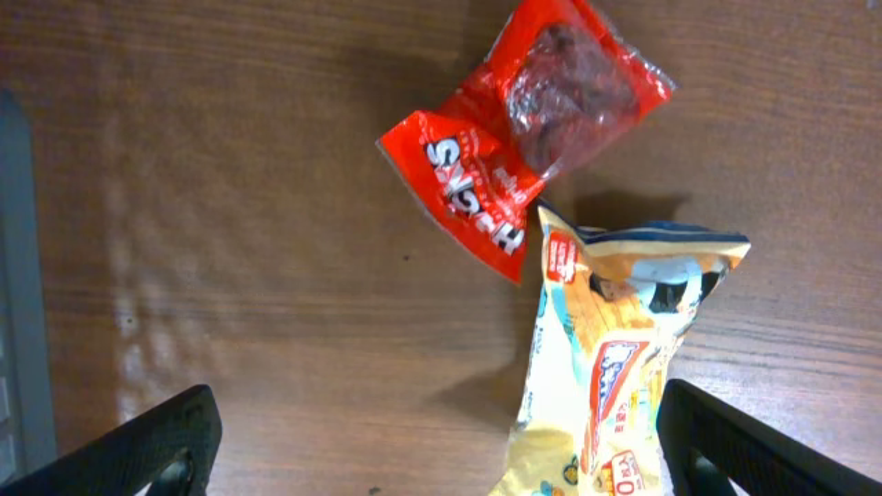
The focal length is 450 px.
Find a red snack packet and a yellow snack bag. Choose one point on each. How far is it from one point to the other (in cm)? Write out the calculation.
Red snack packet: pixel (565, 87), depth ≈ 24.2 cm
Yellow snack bag: pixel (631, 277), depth ≈ 24.6 cm
Offset across the image ≈ 11.0 cm
Depth offset = 24.6 - 24.2 = 0.4 cm
Total distance = √(offset across the image² + depth offset²) = √(11.0² + 0.4²) = 11.0 cm
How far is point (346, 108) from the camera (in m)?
0.277
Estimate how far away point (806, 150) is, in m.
0.291
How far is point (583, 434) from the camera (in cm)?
25.9
